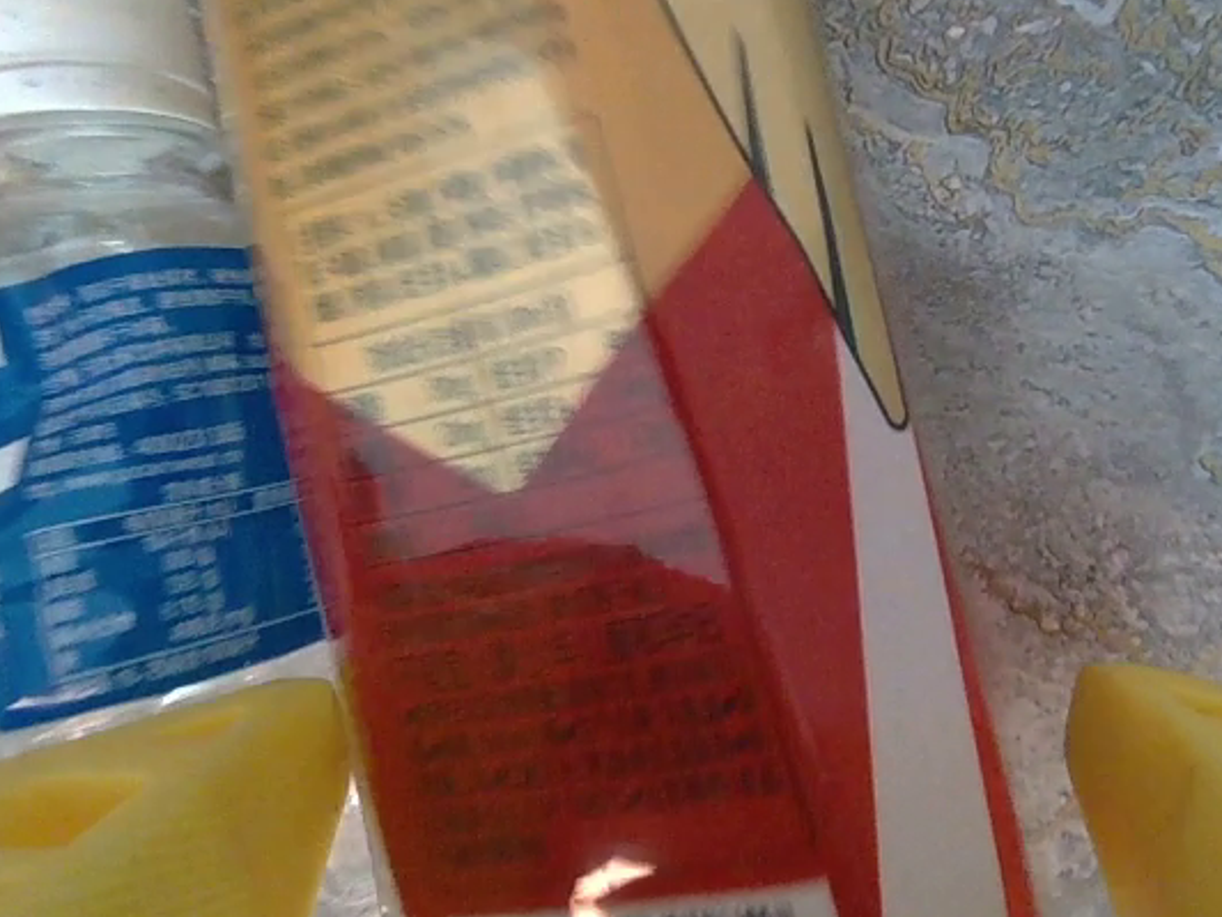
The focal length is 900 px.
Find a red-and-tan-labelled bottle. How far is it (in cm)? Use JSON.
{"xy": [579, 352], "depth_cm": 7.2}
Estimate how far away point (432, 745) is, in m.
0.08
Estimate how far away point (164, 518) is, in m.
0.09
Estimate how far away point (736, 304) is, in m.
0.07
